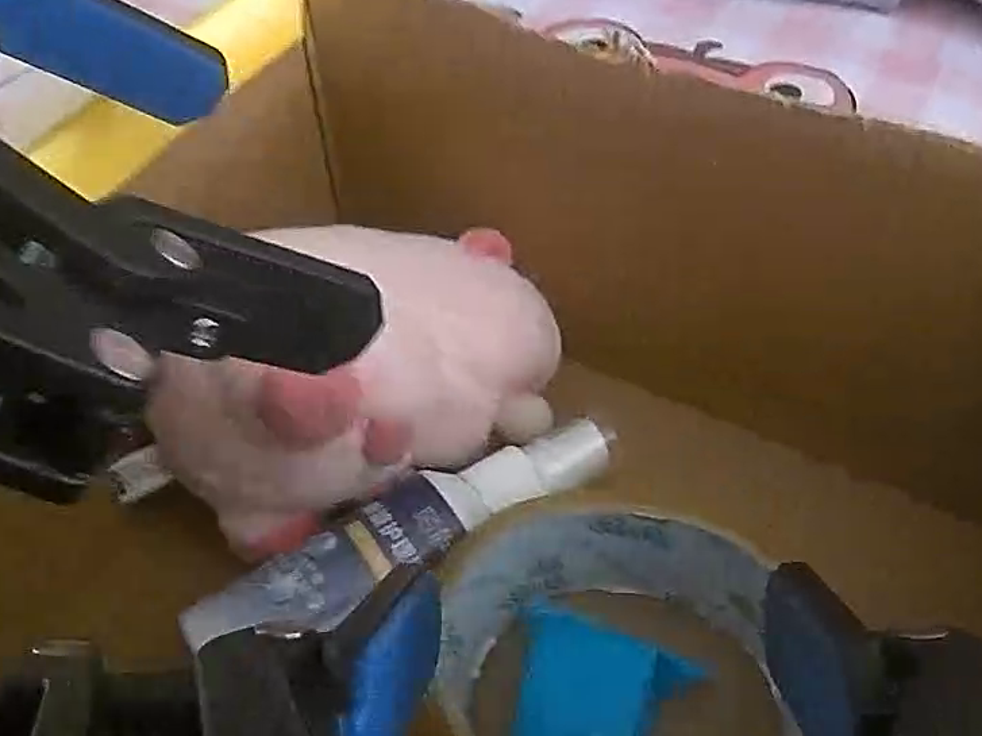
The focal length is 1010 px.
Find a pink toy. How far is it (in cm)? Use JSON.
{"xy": [461, 363], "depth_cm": 23.7}
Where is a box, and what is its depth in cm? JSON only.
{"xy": [934, 369], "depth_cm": 23.1}
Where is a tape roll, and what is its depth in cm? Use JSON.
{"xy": [565, 553], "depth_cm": 22.5}
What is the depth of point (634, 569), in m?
0.230
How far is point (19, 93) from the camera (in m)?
0.418
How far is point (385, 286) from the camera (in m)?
0.231
